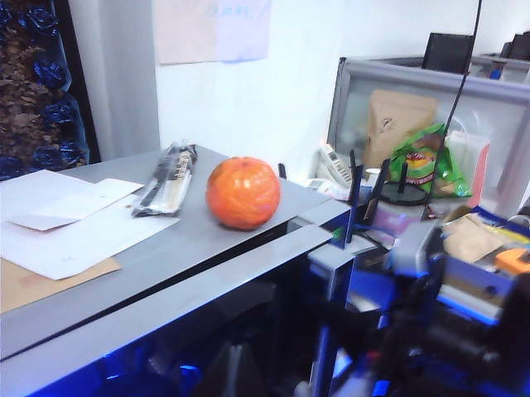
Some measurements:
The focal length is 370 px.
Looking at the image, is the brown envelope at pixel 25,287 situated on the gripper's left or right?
Left.
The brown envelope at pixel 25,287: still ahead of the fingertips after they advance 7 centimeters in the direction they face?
Yes.
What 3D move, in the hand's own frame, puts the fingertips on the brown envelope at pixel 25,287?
Left 17.8 centimeters, down 11.7 centimeters and forward 15.0 centimeters.
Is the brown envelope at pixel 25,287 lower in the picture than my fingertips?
No.
